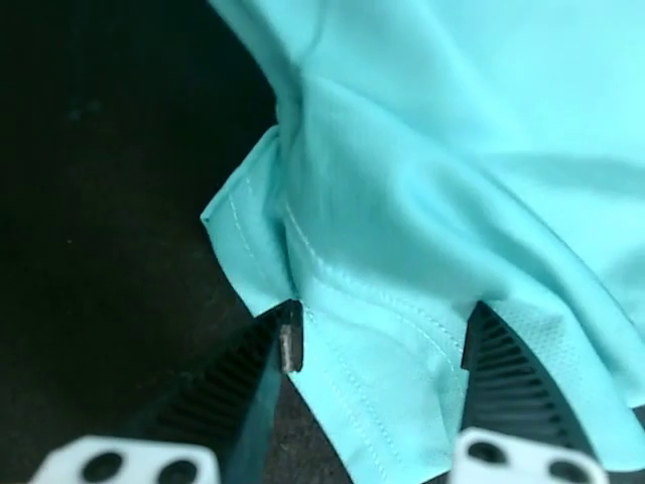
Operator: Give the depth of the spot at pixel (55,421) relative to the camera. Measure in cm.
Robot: Roughly 14.8 centimeters from the viewpoint.
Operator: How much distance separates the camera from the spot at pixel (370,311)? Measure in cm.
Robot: It's 13.9 centimeters away.
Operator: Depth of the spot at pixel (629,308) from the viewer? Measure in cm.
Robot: Around 14.2 centimeters.
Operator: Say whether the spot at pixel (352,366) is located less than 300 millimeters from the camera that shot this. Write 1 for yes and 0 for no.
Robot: 1
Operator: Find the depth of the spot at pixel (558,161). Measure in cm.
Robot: About 13.5 centimeters.
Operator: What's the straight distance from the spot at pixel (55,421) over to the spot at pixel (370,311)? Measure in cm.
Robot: It's about 10.8 centimeters.
